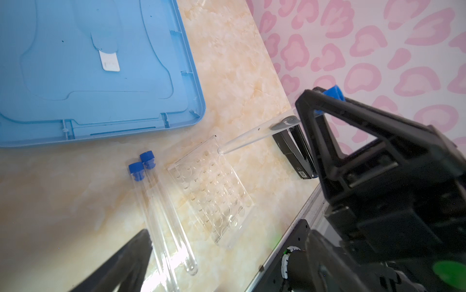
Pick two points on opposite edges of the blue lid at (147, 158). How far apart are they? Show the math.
True size ≈ 2.2 cm
Edge pixels: (145, 152), (152, 168)
Size in pixels = √((152 - 145)² + (168 - 152)²) = 17 px
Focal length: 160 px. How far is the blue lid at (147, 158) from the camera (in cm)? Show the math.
Depth = focal length × true size / size in pixels = 160 × 2.2 / 17 = 20.7 cm
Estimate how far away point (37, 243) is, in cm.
14.7
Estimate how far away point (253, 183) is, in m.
0.317
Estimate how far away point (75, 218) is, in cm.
16.5
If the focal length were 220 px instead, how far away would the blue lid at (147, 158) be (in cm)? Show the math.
Depth = focal length × true size / size in pixels = 220 × 2.2 / 17 = 28.5 cm
